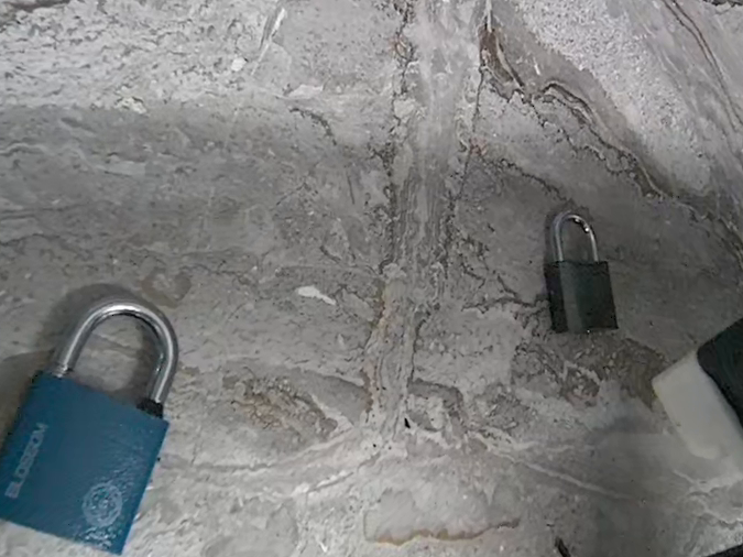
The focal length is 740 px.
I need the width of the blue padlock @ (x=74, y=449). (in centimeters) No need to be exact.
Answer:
4
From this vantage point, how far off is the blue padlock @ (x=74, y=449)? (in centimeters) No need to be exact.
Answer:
19
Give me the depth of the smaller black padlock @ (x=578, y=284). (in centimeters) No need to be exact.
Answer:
31
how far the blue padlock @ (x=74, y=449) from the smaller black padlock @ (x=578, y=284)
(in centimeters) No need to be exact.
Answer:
21
